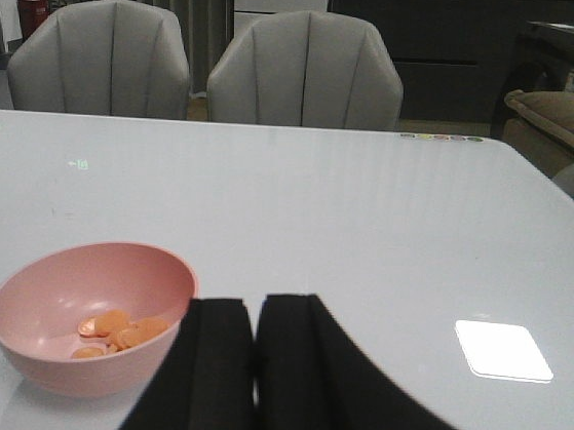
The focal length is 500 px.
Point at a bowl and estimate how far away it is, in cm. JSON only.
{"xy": [36, 311], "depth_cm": 36.3}
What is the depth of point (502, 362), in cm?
37.5
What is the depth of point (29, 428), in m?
0.311
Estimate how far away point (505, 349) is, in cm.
38.8
